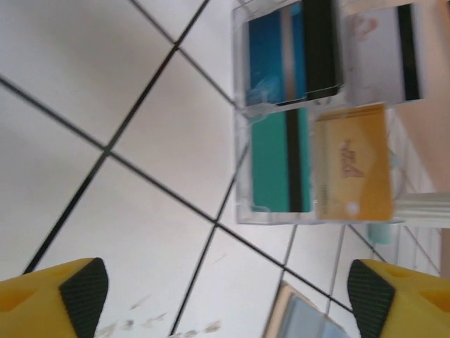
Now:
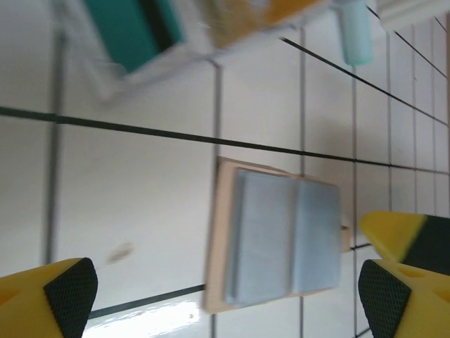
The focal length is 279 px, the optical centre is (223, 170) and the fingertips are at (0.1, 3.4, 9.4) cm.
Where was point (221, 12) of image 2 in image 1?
[328, 201]
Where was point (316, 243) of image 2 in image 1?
out of view
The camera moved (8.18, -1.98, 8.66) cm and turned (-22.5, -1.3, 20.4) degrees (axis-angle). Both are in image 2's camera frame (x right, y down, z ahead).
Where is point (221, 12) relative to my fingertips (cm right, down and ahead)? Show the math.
In image 1: (328, 201)
Lens distortion: small
Corrected for the turn = (328, 201) rotated by (22.5, 1.3, -20.4) degrees = (326, 48)
Disparity in x = 326 - 221 = 105 px
Pixels from centre = 326 - 223 = 103 px
Depth = (focal length * move right - pixels from centre * move ahead) / disparity = (279 * 8.18 - 103 * 8.66) / 105 = (2282.22 - 891.98) / 105 = 1390.24 / 105 = 13.2 cm
Right of the camera = (x - centre x) * depth / focal length = (221 - 223) * 13.2 / 279 = -0.1 cm
Down from the camera = (y - centre y) * depth / focal length = (12 - 170) * 13.2 / 279 = -7.5 cm
From the fingertips = (right, down, depth) - fingertips = (-0.1, -7.5, 13.2) - (0.1, 3.4, 9.4) = (-0.2, -10.9, 3.8) cm
Would closing now pinch that exact spot? no
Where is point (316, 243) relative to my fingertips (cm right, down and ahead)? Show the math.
In image 1: out of view, so can't triangulate
Depth ~ 25.6 cm
Right of the camera = (x - centre x) * depth / focal length = (316 - 223) * 25.6 / 279 = 8.5 cm
Down from the camera = (y - centre y) * depth / focal length = (243 - 170) * 25.6 / 279 = 6.7 cm
From the fingertips = (right, down, depth) - fingertips = (8.5, 6.7, 25.6) - (0.1, 3.4, 9.4) = (8.4, 3.3, 16.2) cm
Would closing now pinch that exact spot? no
